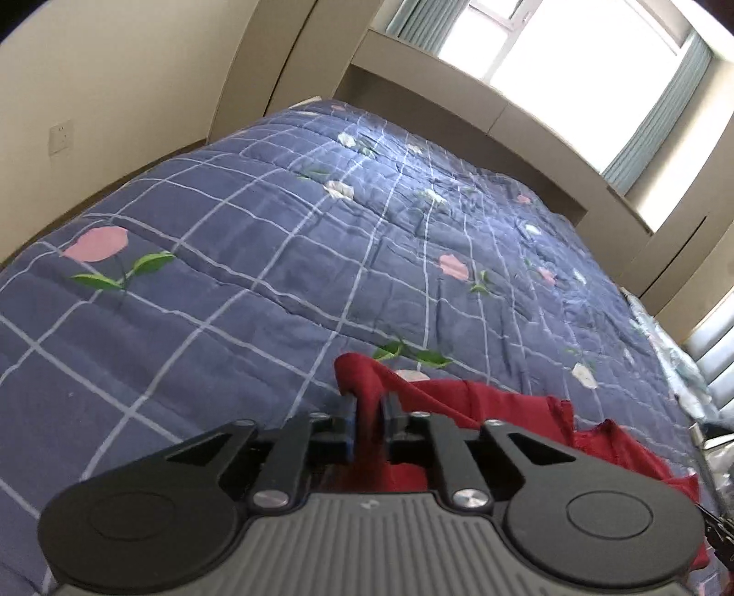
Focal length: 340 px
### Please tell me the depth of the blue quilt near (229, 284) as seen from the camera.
~20.8 cm.

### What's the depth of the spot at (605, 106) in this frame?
~147.2 cm.

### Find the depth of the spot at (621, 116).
~147.0 cm.

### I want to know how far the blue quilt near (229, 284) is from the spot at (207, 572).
~19.4 cm.

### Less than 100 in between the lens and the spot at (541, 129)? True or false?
True.

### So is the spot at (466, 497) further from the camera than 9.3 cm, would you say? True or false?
False.

